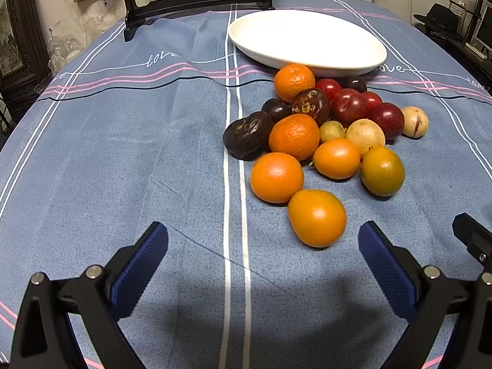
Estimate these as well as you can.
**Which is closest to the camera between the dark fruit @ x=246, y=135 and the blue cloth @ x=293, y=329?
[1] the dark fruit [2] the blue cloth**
2

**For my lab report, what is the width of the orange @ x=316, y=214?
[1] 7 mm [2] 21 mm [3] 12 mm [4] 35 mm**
4

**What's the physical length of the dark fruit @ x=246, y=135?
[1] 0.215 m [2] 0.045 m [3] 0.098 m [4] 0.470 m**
2

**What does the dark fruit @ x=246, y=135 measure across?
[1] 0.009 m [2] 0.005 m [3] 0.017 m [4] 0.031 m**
4

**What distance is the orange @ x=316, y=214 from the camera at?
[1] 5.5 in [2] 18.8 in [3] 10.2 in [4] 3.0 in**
1

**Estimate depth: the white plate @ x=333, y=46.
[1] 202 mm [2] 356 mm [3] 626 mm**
2

